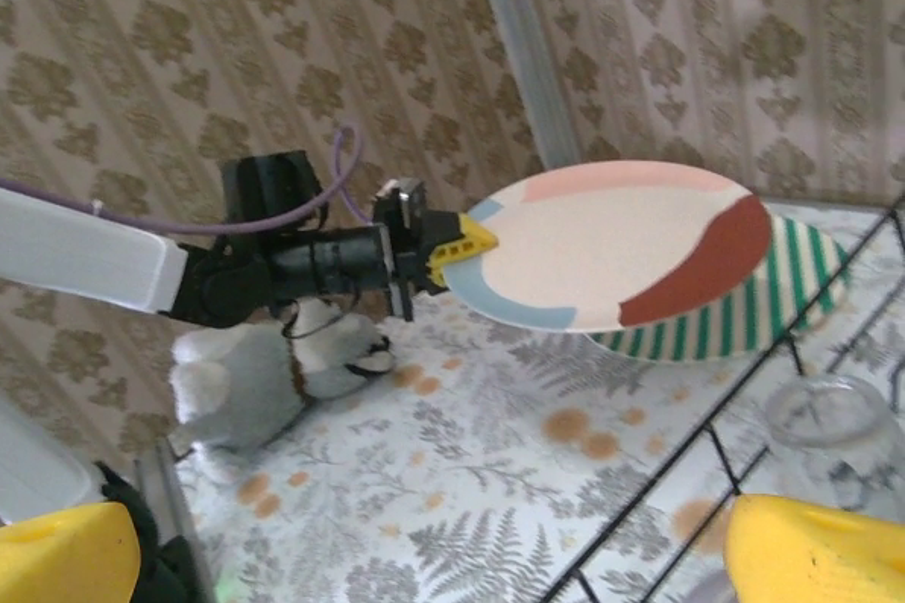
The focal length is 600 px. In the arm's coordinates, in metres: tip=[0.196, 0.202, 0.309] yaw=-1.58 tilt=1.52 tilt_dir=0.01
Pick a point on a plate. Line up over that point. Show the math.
Plate: at (617, 245)
Going straight down, the gripper lands: below the image
Error right in the image ≈ 0.105 m
Error up in the image ≈ 0.363 m
Image right, in the arm's axes = (cos(yaw), sin(yaw)) = (cos(-1.58), sin(-1.58)) = (-0.009, -1.000)
Image up, in the arm's axes = (-sin(yaw), cos(yaw)) = (1.000, -0.009)
Move = error right × image right + error up × image up = 0.105 × (-0.009, -1.000) + 0.363 × (1.000, -0.009) = (0.362, -0.108) m
Target = tip + move = (0.196, 0.202) + (0.362, -0.108) = (0.558, 0.094) m
Distance to move = √(0.362² + (-0.108)²) = 0.378 m
Lined up already (within 0.02 m)? 0.378 ≥ 0.02, so no
